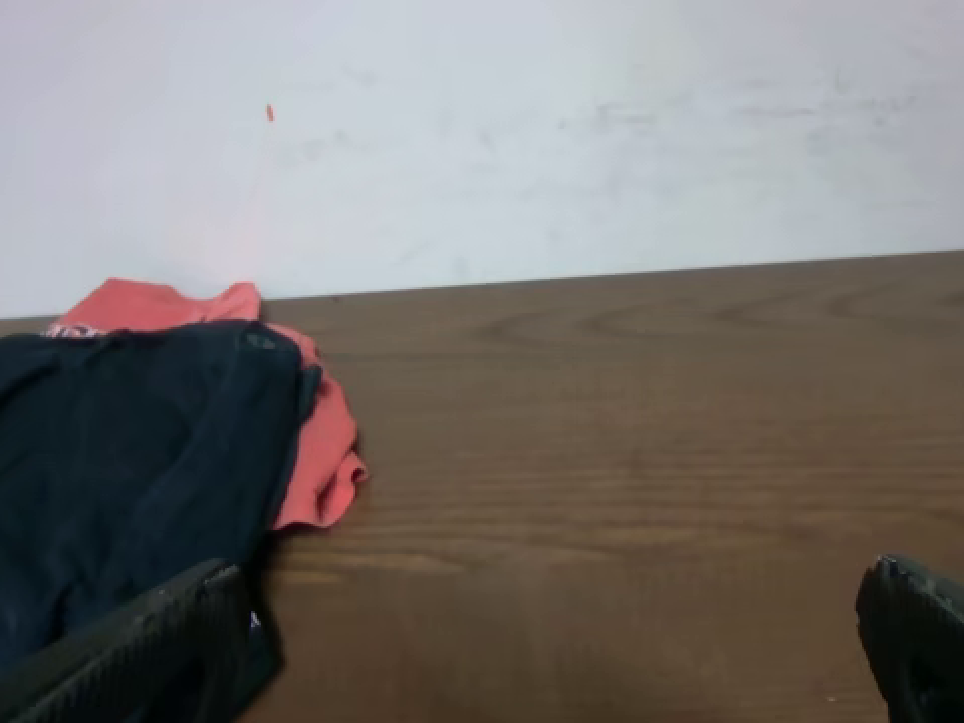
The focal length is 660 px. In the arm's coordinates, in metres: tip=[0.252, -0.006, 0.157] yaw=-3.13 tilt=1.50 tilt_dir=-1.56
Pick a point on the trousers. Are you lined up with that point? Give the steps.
Trousers: at (71, 483)
Going straight down, the gripper lands: below the image
Gap right in the image ~ -0.223 m
Gap up in the image ~ 0.161 m
Image right, in the arm's axes = (cos(yaw), sin(yaw)) = (cos(-3.13), sin(-3.13)) = (-1.000, -0.012)
Image up, in the arm's axes = (-sin(yaw), cos(yaw)) = (0.012, -1.000)
Move = gap right * image right + gap up * image up = -0.223 * (-1.000, -0.012) + 0.161 * (0.012, -1.000) = (0.225, -0.158) m
Goal = tip + move = (0.252, -0.006) + (0.225, -0.158) = (0.477, -0.164) m
Length of the move = sqrt(0.225**2 + (-0.158)**2) = 0.275 m
Lined up (within 0.02 m)? 0.275 >= 0.02, so no
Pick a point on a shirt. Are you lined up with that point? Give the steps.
Shirt: at (320, 434)
Going straight down, the gripper lands: below the image
Gap right in the image ~ -0.144 m
Gap up in the image ~ 0.248 m
Image right, in the arm's axes = (cos(yaw), sin(yaw)) = (cos(-3.13), sin(-3.13)) = (-1.000, -0.012)
Image up, in the arm's axes = (-sin(yaw), cos(yaw)) = (0.012, -1.000)
Move = gap right * image right + gap up * image up = -0.144 * (-1.000, -0.012) + 0.248 * (0.012, -1.000) = (0.147, -0.246) m
Goal = tip + move = (0.252, -0.006) + (0.147, -0.246) = (0.399, -0.252) m
Length of the move = sqrt(0.147**2 + (-0.246)**2) = 0.287 m
Lined up (within 0.02 m)? 0.287 >= 0.02, so no
